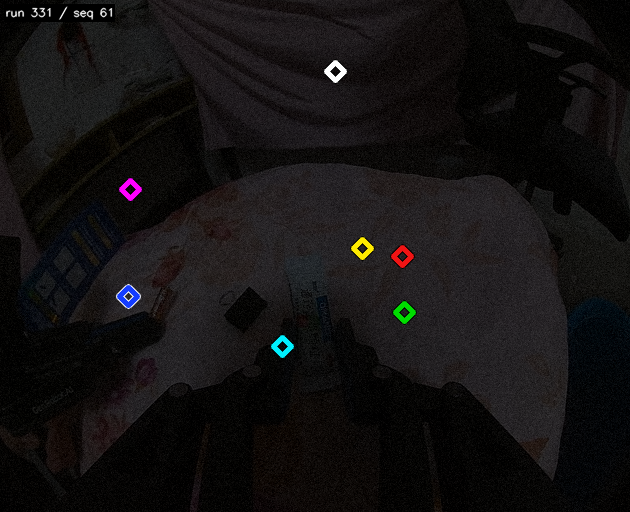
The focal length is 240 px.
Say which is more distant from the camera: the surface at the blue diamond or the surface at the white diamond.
The surface at the white diamond

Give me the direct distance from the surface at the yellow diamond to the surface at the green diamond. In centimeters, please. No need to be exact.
5 centimetres

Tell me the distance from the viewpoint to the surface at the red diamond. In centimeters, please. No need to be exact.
14 centimetres

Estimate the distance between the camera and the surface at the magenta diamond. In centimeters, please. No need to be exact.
95 centimetres

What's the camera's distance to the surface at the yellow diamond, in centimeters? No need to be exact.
15 centimetres

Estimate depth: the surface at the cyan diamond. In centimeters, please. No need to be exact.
9 centimetres

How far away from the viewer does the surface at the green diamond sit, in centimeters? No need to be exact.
12 centimetres

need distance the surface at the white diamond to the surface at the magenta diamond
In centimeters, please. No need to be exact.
111 centimetres

